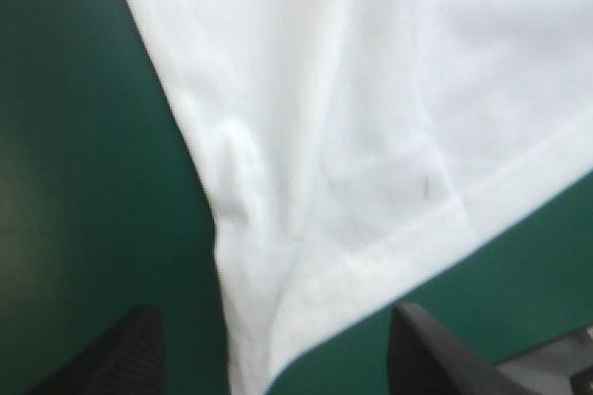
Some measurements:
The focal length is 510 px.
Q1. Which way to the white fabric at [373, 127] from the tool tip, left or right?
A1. right

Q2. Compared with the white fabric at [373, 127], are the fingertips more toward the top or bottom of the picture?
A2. bottom

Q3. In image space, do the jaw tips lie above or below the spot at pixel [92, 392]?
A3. above

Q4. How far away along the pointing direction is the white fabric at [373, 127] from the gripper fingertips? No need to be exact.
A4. 3 inches

